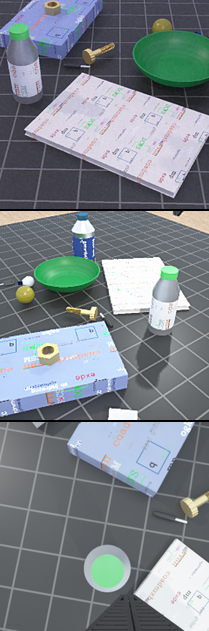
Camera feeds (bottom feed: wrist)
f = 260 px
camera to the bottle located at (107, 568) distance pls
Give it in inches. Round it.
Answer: 9 inches
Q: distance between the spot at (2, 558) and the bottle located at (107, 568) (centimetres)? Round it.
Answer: 20 centimetres
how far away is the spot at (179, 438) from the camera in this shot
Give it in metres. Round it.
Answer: 0.35 metres
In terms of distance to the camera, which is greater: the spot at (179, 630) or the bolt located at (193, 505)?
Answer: the bolt located at (193, 505)
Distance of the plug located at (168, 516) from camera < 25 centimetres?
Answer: no
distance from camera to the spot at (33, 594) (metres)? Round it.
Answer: 0.36 metres
